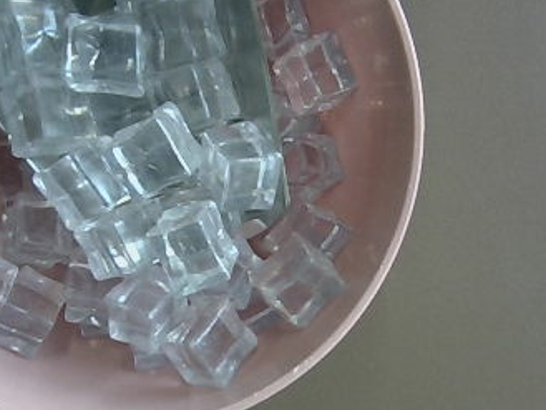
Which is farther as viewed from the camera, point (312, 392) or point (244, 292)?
point (312, 392)

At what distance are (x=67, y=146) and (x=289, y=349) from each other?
101 mm

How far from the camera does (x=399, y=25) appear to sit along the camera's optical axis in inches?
9.83

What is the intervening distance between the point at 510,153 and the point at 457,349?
0.304 feet

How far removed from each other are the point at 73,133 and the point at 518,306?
0.217 meters

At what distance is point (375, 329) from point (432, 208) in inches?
2.39

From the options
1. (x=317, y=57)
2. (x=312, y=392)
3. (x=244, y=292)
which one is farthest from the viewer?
(x=312, y=392)

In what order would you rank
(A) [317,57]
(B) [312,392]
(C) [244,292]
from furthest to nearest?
(B) [312,392] > (A) [317,57] > (C) [244,292]

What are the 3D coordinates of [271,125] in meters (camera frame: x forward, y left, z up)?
(0.252, 0.001, 0.026)

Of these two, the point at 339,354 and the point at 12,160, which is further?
the point at 339,354

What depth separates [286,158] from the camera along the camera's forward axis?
296 mm

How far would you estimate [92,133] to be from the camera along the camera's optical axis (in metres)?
0.252

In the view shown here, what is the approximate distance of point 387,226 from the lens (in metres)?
0.257

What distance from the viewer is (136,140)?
0.248 meters

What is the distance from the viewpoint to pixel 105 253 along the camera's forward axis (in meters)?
0.256

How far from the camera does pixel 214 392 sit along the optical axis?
0.258 metres

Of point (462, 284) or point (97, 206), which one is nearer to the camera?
point (97, 206)

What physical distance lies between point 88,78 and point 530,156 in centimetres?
20.7

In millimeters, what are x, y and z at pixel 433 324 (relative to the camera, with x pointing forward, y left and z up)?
(350, -74, -55)

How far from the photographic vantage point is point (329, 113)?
1.004 feet

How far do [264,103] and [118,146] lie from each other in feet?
0.162

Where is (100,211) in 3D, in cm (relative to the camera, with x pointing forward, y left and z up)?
(25.3, 5.7, -0.2)

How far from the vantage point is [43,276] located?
28.3 cm
